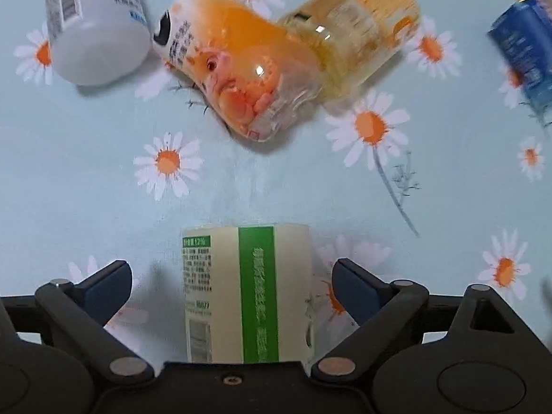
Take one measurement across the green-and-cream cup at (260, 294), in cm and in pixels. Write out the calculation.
Real span ~ 5.4 cm
Endpoints: (185, 296), (310, 294)
Span in pixels = sqrt((310 - 185)**2 + (296 - 294)**2) = 125 px
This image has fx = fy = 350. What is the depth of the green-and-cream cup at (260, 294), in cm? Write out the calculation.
Depth = focal length * real span / span in pixels = 350 * 5.4 / 125 = 15.1 cm
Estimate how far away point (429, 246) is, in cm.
20.5
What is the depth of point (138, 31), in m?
0.18
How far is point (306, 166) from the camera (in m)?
0.21
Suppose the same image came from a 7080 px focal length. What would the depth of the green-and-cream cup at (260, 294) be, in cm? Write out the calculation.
Depth = focal length * real span / span in pixels = 7080 * 5.4 / 125 = 305.9 cm
